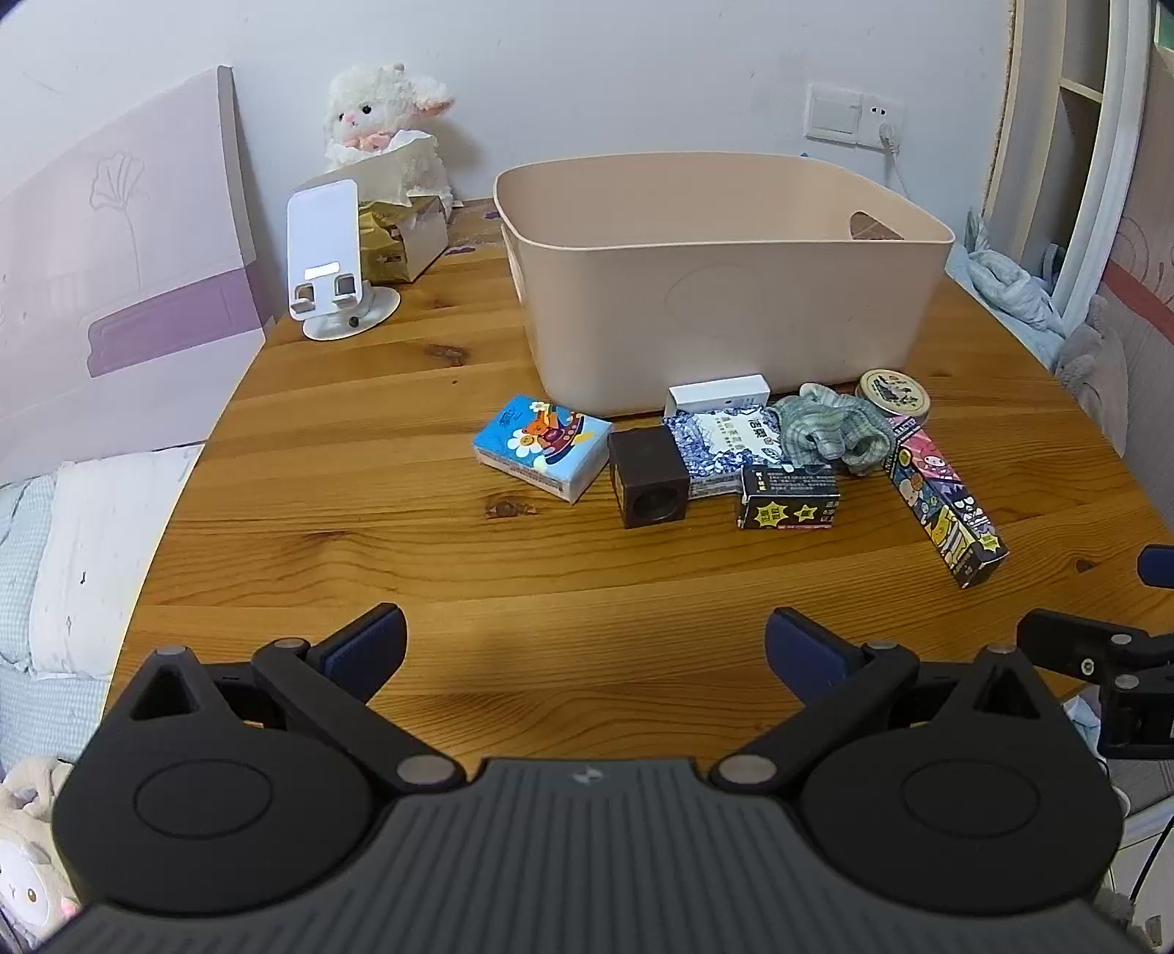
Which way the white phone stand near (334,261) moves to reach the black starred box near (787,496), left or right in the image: right.
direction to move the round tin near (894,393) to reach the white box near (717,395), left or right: left
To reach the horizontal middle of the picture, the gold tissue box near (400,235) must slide right.
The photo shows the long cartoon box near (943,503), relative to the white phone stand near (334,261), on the right.
